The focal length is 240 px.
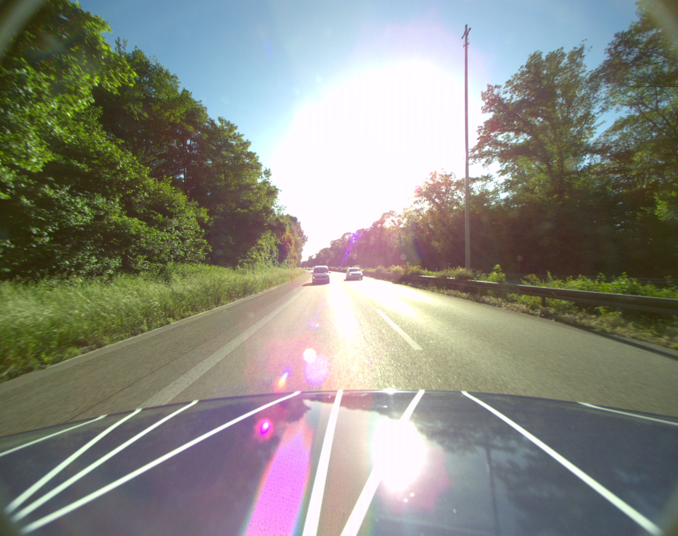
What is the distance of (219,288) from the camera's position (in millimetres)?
11718

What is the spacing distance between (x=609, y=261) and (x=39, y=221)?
35098 millimetres

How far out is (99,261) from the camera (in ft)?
29.6

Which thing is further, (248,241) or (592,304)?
(248,241)

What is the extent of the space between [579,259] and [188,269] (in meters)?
33.5

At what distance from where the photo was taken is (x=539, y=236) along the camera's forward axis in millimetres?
27271

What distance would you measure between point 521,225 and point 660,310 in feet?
93.4

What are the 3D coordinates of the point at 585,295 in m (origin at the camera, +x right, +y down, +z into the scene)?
(7.06, 0.79, 6.85)

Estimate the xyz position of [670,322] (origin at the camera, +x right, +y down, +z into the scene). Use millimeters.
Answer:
(6079, 992, 4376)

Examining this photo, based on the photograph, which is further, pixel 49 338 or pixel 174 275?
pixel 174 275

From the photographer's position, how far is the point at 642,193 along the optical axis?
74.1 ft

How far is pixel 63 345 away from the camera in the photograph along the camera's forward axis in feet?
15.5

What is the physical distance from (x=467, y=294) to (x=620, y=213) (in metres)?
27.2

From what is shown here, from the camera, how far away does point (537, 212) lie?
28012 mm

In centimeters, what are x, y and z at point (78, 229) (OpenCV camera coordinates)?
(-880, -129, 822)

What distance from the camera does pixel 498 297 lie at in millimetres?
9270

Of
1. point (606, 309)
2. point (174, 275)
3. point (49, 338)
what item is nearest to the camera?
point (49, 338)

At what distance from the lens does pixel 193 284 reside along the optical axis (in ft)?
35.1

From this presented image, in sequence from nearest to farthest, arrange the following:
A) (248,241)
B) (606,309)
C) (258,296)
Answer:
(606,309) → (258,296) → (248,241)

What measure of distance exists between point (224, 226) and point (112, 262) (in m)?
15.8

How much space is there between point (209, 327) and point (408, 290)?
12.3m

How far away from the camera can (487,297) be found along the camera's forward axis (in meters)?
9.76
